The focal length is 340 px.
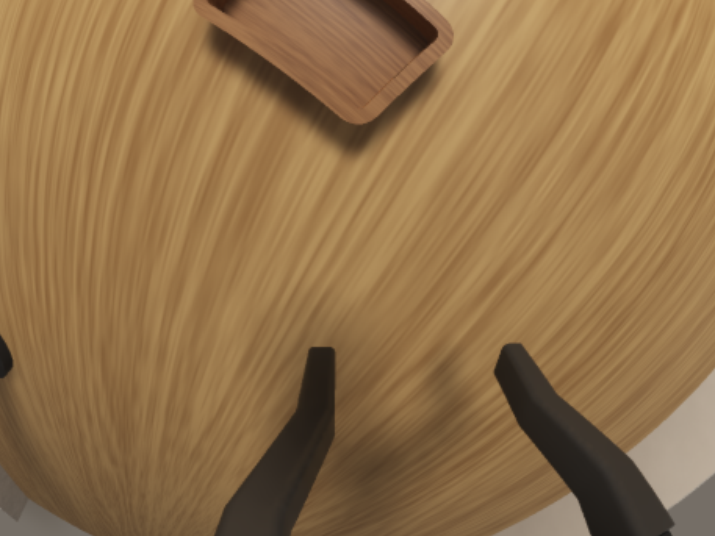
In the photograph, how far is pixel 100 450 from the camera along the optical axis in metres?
0.296

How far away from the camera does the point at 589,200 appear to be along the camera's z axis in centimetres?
16.4

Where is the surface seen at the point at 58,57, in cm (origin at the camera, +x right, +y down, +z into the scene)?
(-16.7, -13.3, 11.3)

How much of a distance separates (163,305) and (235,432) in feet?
0.448

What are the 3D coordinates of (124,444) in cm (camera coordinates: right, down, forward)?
(-26.7, 19.8, 28.1)

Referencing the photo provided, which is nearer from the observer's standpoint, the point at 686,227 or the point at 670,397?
the point at 686,227

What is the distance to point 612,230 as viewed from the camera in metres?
0.171

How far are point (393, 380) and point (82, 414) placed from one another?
34.5 cm

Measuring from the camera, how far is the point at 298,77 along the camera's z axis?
11.8 cm

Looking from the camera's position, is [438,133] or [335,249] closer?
[438,133]

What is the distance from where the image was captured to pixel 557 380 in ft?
0.754

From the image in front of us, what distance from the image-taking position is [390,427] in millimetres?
249

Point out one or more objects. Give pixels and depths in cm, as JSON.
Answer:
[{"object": "tray", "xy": [326, 17], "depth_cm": 12.2}]

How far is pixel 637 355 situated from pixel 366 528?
401mm

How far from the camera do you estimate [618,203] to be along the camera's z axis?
16.3 centimetres

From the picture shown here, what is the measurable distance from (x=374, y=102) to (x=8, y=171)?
251 mm

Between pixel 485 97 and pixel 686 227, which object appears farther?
pixel 686 227

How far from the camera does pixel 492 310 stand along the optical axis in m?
0.197
